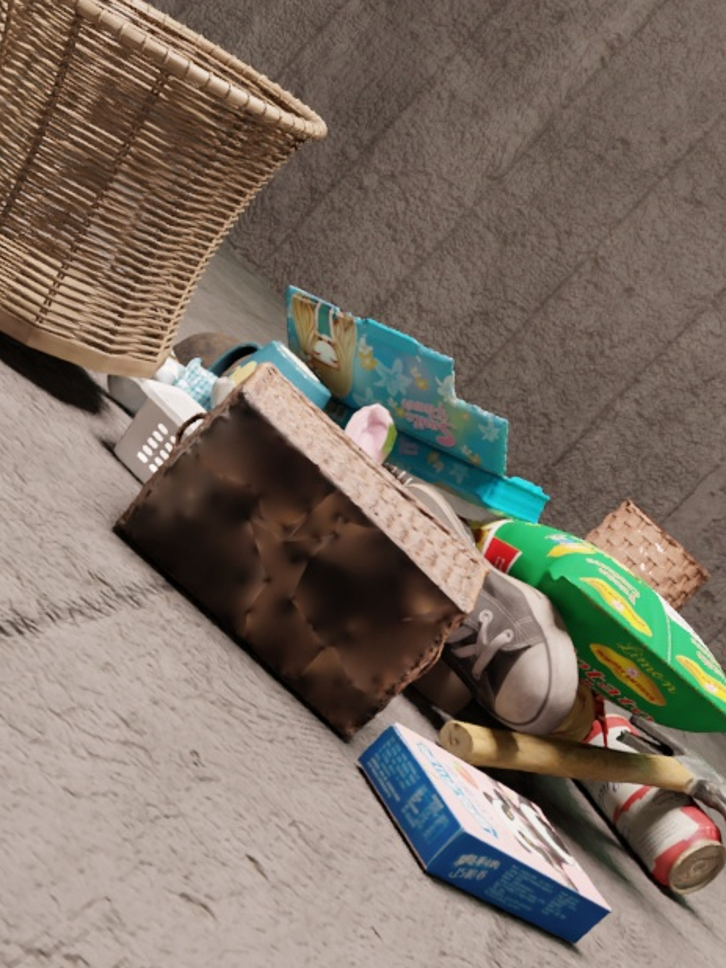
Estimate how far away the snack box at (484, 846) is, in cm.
79.6
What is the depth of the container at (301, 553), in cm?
82.5
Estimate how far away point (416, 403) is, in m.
1.123
